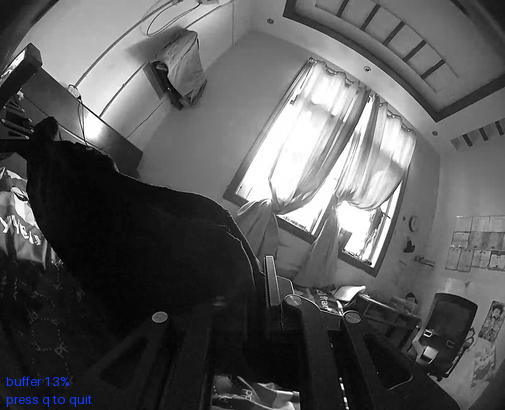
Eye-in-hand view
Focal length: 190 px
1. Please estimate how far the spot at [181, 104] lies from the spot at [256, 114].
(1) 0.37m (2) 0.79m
(2) 0.79m
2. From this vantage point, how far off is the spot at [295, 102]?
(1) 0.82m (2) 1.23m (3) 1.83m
(3) 1.83m
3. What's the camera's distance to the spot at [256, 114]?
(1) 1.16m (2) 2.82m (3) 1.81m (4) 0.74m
(3) 1.81m
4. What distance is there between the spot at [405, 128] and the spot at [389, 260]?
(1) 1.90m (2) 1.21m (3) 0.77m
(1) 1.90m
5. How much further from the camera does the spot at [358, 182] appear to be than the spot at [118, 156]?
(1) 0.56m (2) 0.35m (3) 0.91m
(1) 0.56m
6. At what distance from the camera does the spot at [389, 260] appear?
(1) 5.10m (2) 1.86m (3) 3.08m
(2) 1.86m
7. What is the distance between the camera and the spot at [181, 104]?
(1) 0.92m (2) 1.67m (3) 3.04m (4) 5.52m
(2) 1.67m
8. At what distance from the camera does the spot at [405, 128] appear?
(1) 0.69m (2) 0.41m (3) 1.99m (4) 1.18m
(3) 1.99m
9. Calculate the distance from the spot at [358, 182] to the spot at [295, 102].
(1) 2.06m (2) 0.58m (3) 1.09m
(3) 1.09m
